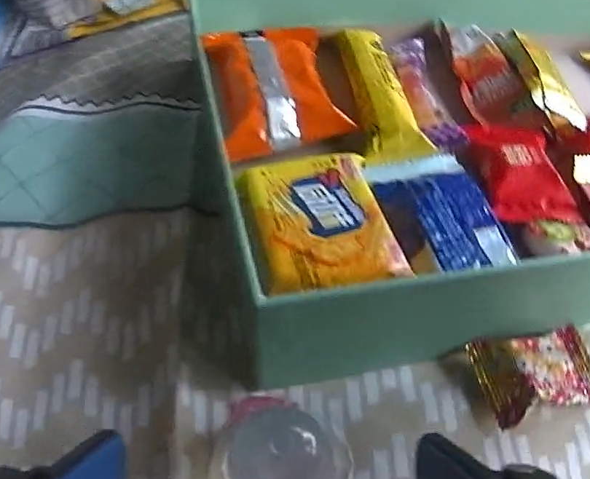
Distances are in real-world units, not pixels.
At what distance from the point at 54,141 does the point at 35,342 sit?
0.125m

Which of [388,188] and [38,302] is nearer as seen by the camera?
[38,302]

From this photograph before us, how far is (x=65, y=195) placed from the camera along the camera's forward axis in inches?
9.93

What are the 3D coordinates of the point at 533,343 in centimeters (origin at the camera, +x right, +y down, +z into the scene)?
(9.4, 3.9, 19.5)

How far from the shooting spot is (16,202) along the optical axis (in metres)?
0.244

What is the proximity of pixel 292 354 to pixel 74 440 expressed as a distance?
0.086 meters

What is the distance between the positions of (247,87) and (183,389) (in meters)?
0.164

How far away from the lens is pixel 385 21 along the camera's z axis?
34.5 centimetres

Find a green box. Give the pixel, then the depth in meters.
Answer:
[379, 329], 0.173 meters

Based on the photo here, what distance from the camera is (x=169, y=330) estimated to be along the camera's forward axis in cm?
20.3

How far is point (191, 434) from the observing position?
176 millimetres

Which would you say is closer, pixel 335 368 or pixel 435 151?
pixel 335 368

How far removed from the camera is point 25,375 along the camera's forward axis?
0.622ft

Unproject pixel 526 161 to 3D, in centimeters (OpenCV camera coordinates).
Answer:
(11.4, -4.1, 25.0)

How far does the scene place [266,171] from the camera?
0.237m

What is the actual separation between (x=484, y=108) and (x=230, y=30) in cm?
16.3

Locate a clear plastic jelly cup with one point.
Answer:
(278, 474)

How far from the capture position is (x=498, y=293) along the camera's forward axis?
0.566 feet

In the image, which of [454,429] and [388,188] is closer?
[454,429]
